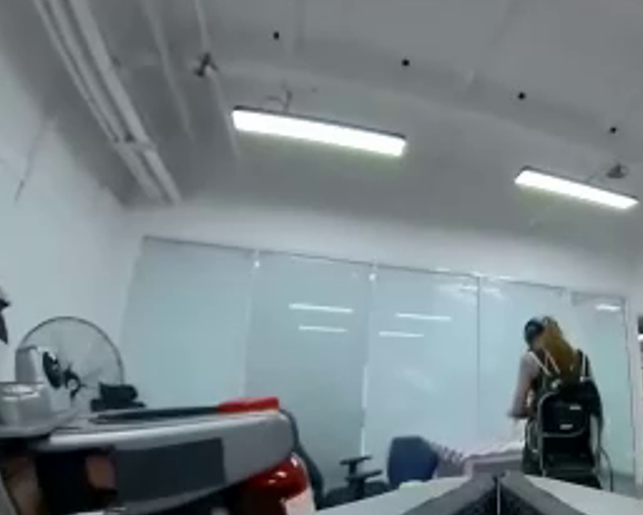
Input: the depth at the spot at (475, 270)?
Output: 3.69 meters.
Input: Please determine how far apart the spot at (443, 440) and the spot at (475, 270) are.
Output: 1.75 meters.
Input: How far away from the viewer does the spot at (573, 254) sit?
Output: 3.72 meters.
